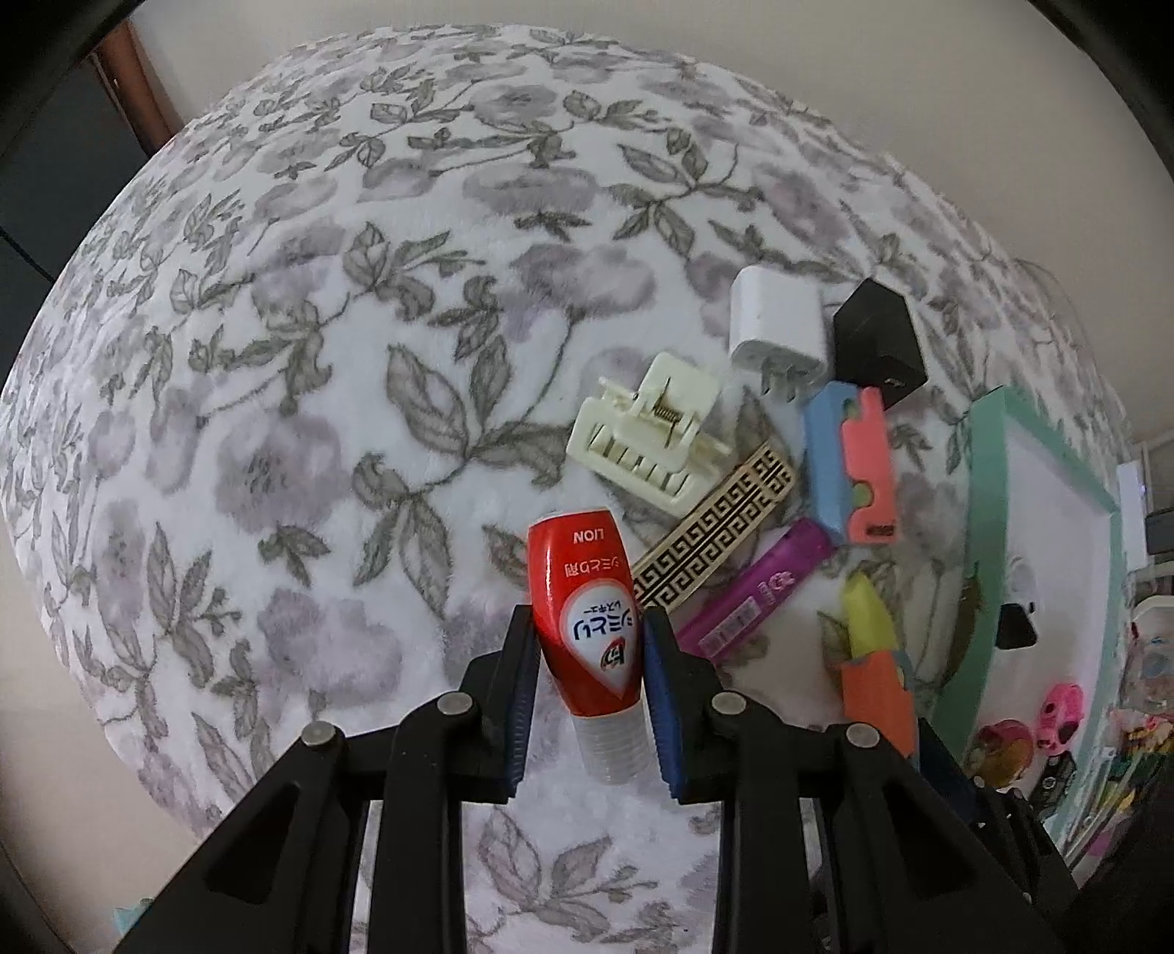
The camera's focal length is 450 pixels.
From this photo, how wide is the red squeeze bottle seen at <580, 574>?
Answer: 2.3 centimeters.
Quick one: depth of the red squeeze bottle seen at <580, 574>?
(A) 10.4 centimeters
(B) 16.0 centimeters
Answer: A
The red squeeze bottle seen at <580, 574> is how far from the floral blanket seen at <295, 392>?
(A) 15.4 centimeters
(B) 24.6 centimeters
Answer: A
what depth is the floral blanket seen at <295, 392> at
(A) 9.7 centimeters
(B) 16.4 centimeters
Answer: B
